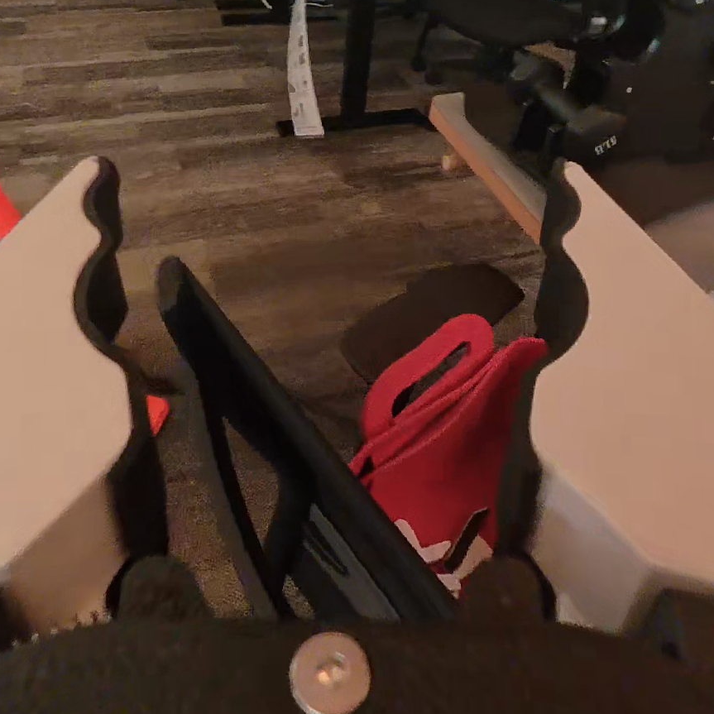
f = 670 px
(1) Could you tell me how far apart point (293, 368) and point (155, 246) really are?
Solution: Roughly 58.2 cm.
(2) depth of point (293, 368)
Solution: Approximately 161.9 cm.
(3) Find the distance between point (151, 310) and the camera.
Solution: Roughly 169.3 cm from the viewpoint.
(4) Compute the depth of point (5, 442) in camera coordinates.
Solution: Approximately 7.4 cm.
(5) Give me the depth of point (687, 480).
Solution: Roughly 7.5 cm from the viewpoint.
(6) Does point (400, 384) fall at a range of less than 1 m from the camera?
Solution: Yes
